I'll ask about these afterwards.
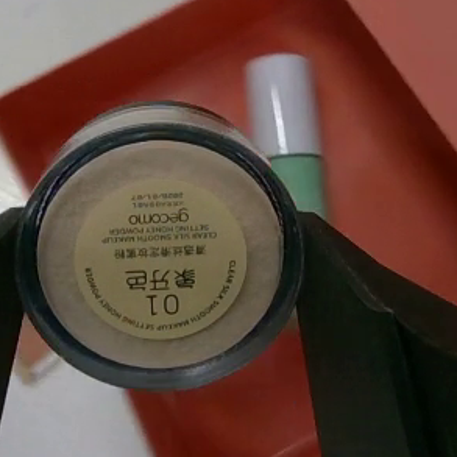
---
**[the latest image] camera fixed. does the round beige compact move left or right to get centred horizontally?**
right

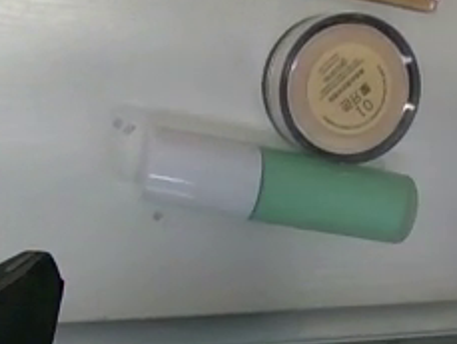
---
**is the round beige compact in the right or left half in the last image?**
right

